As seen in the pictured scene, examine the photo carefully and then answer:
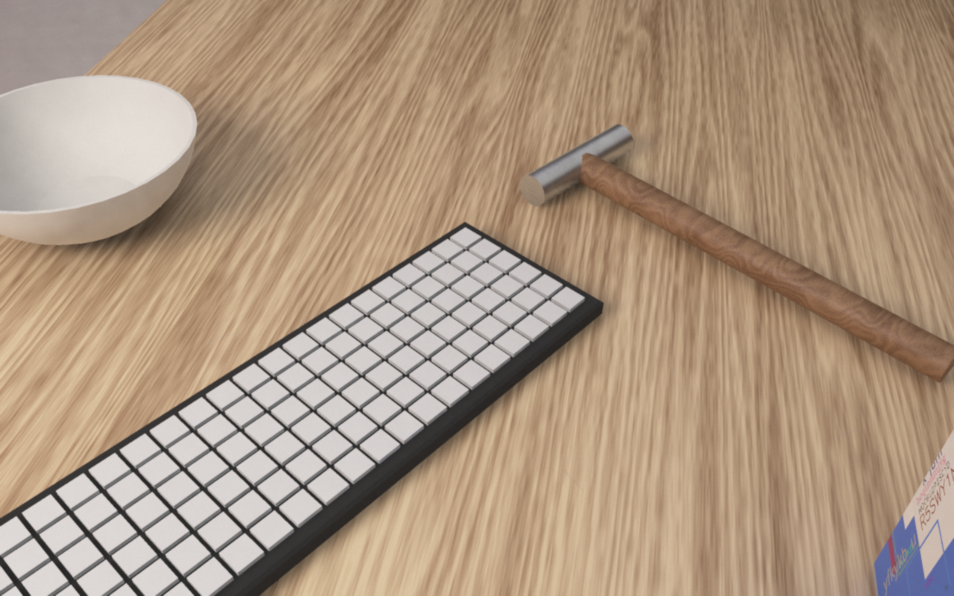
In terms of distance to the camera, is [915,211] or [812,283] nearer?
[812,283]

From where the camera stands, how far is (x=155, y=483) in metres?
0.477

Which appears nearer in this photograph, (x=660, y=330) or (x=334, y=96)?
(x=660, y=330)

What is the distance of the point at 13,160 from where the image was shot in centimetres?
69.2

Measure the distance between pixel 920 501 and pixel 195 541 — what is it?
0.356 m

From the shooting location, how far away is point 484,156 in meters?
0.748

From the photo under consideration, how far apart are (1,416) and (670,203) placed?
18.64 inches

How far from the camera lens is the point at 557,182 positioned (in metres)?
0.687

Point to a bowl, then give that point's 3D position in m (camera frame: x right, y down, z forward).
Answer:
(89, 156), at (-0.317, -0.116, 0.720)

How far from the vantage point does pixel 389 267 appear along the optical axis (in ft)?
2.095

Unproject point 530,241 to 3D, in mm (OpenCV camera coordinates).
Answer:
(40, -42, 663)

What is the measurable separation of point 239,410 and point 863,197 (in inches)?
20.26

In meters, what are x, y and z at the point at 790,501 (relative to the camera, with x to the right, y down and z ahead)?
(0.176, 0.114, 0.494)

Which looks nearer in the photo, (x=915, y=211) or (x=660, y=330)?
(x=660, y=330)

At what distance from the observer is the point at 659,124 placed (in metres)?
0.790

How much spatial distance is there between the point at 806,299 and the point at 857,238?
11.0cm

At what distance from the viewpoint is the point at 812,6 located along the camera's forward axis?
97.9 centimetres

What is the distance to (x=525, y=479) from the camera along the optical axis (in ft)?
1.649
